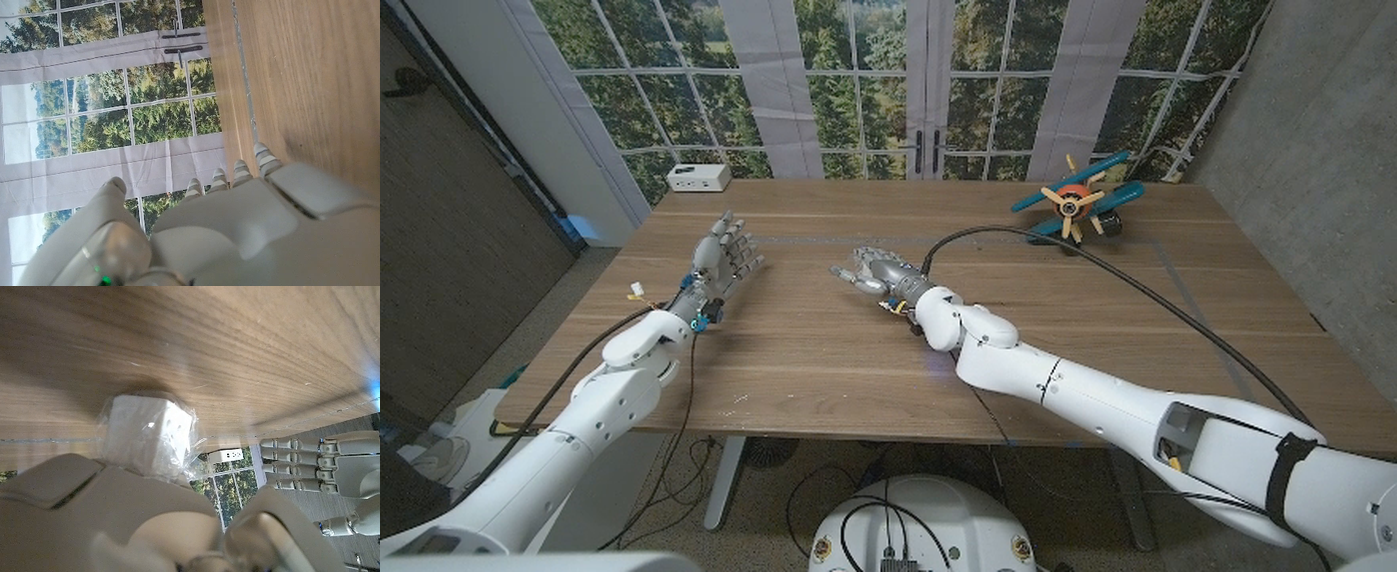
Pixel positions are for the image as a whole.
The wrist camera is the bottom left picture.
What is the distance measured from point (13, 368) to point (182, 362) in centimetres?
6.2

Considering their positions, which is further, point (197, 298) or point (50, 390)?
point (50, 390)

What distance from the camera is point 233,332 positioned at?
0.219 ft

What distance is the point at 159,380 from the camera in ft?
0.271

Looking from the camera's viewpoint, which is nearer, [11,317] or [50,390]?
[11,317]

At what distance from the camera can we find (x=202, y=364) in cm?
8.0

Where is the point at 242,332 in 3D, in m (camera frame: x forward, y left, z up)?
(0.068, -0.019, 0.033)

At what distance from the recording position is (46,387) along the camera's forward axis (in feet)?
0.243

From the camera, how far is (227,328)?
0.211 ft

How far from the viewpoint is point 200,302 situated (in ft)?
0.174

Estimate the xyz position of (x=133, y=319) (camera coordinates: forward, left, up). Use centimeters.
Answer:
(5.4, 1.7, 3.1)

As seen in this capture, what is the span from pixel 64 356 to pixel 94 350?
0.035ft

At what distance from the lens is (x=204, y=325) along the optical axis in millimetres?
61

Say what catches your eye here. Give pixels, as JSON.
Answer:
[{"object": "white package", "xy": [146, 437]}]

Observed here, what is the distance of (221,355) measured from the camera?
0.256ft
